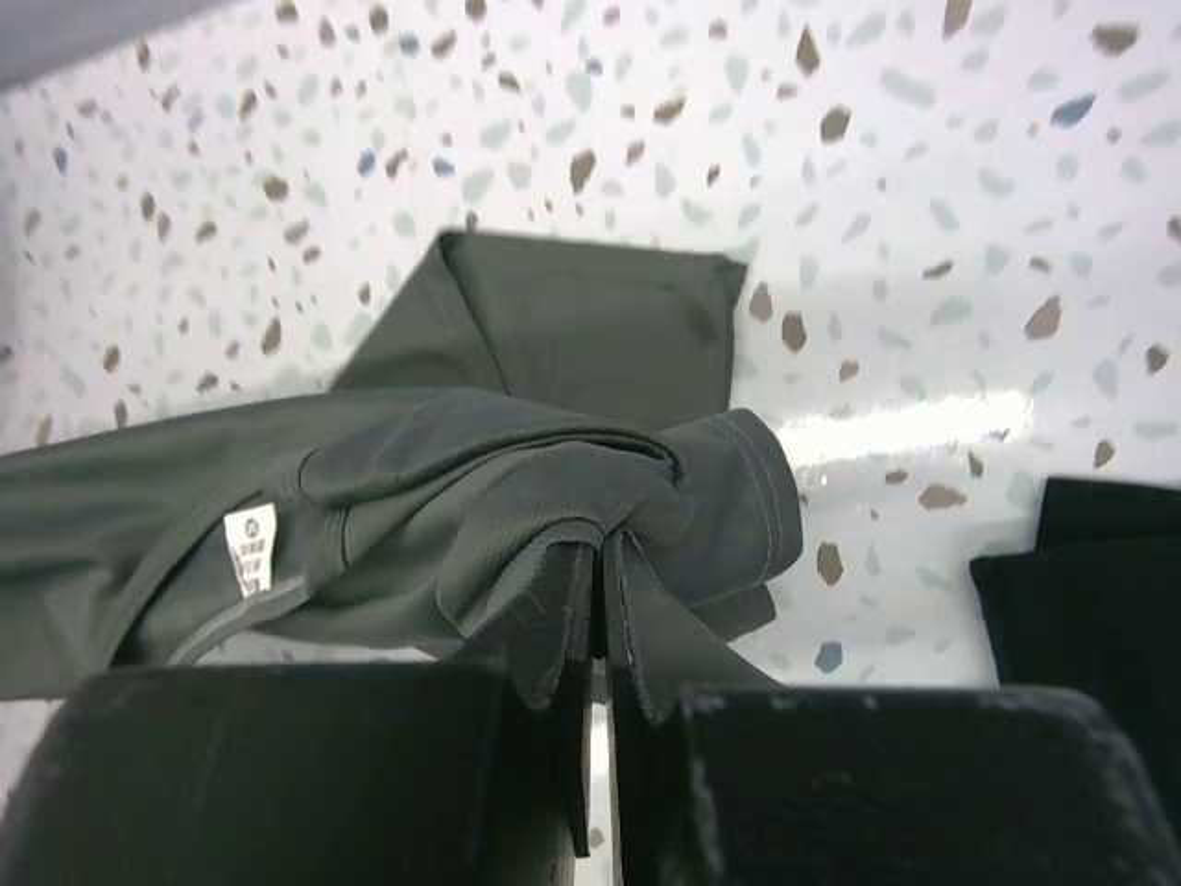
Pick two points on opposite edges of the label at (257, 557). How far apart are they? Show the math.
True span ≈ 2.7 cm
Endpoints: (248, 510), (264, 589)
Span in the image = sqrt((264 - 248)^2 + (589 - 510)^2) = 81 px
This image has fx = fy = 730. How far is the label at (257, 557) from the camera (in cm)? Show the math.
Depth = focal length * true span / span in the image = 730 * 2.7 / 81 = 24.3 cm
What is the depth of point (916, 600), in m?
0.347
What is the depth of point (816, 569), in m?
0.362
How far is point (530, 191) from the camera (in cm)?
42.8
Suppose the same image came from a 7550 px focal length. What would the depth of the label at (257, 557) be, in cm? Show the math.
Depth = focal length * true span / span in the image = 7550 * 2.7 / 81 = 251.7 cm
